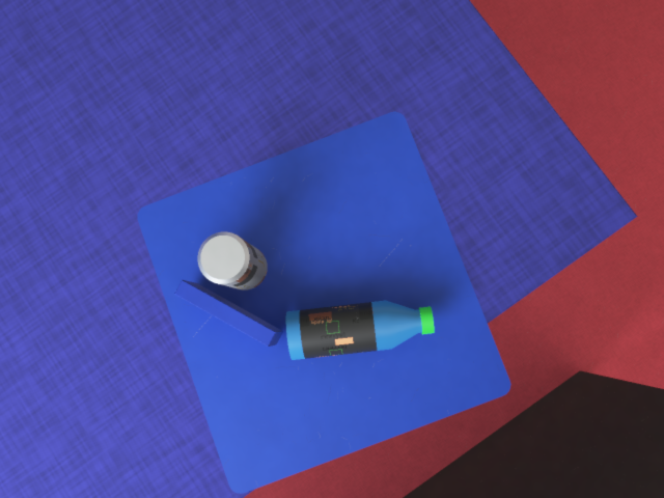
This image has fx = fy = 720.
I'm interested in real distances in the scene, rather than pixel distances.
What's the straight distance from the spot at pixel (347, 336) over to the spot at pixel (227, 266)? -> 15.9 cm
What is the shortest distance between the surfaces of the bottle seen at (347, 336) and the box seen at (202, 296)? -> 1.0 cm
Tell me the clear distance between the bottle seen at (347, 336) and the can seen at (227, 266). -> 4.8 cm
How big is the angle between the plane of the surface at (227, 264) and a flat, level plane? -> 0 degrees
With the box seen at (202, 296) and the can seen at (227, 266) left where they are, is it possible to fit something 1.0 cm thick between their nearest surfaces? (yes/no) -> Yes
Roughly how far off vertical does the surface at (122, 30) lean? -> 90 degrees
